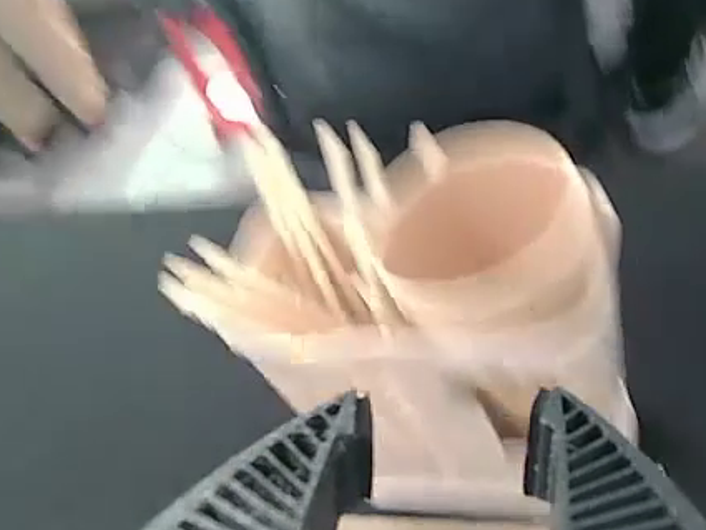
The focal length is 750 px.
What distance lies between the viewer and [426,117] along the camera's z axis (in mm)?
928

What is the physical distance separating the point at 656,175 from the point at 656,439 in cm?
16.5

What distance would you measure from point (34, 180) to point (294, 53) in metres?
1.48

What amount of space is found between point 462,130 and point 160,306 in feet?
1.70

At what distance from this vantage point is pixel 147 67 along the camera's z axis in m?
2.24

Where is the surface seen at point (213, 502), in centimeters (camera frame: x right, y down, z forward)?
(-1.8, 3.1, 9.9)

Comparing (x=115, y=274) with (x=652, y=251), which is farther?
(x=115, y=274)

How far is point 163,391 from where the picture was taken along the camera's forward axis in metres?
0.49

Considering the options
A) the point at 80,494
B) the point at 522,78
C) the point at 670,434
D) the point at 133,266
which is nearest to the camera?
the point at 670,434

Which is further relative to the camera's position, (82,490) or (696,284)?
(82,490)

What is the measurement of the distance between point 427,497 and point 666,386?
131mm

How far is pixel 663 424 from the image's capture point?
35.4 cm

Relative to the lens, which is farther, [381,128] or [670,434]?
[381,128]

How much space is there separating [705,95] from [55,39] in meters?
1.49

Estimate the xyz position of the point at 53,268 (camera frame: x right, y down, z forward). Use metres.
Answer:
(-0.228, 0.003, 0.601)

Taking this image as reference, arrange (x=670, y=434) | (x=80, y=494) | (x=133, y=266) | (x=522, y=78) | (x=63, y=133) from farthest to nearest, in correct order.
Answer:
1. (x=63, y=133)
2. (x=522, y=78)
3. (x=133, y=266)
4. (x=80, y=494)
5. (x=670, y=434)

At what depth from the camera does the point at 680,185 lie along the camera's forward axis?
0.43 metres

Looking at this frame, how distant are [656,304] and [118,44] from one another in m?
2.23

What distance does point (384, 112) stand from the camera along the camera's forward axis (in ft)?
3.04

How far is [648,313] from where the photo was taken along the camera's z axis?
0.39 meters

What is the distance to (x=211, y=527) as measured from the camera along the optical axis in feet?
0.31

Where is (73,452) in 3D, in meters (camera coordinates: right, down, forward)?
(-0.173, 0.117, 0.487)

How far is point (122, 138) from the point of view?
208.6cm
